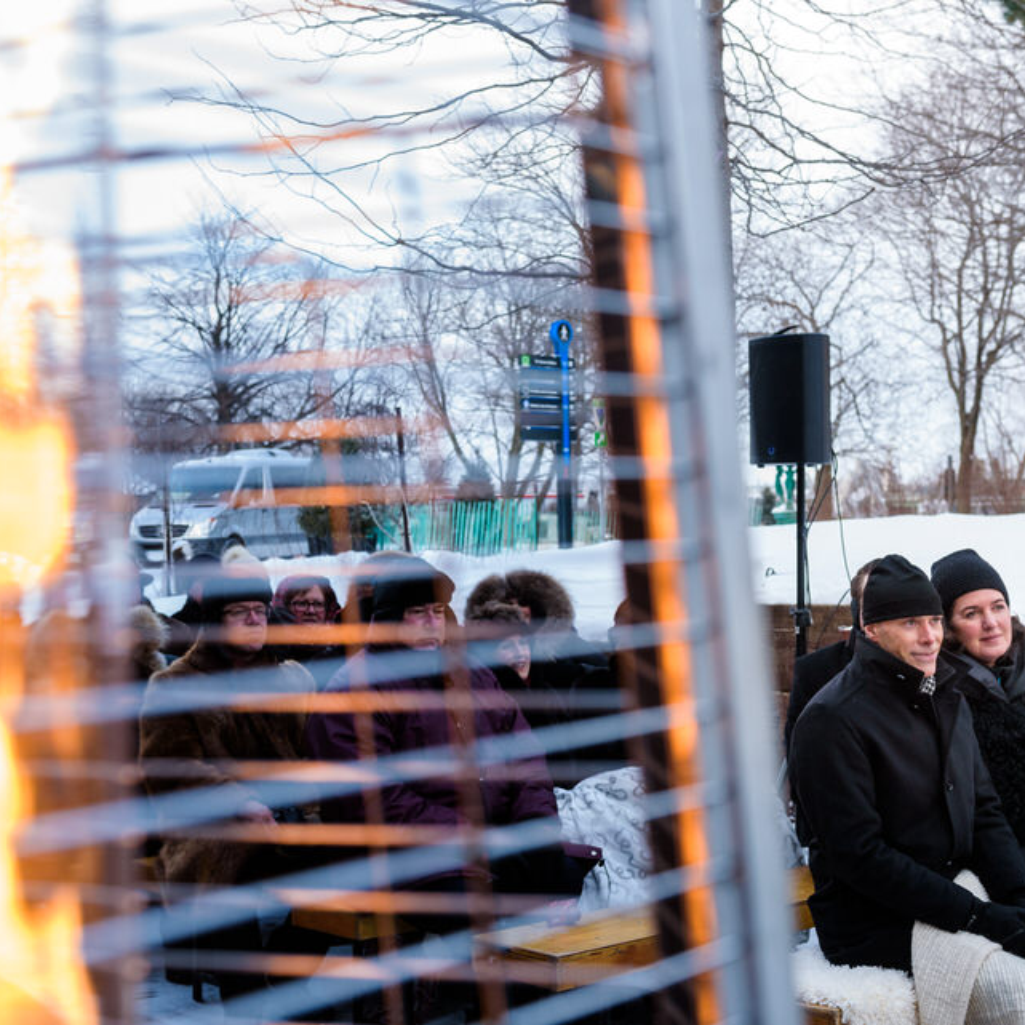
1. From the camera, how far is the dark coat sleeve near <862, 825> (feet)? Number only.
15.5
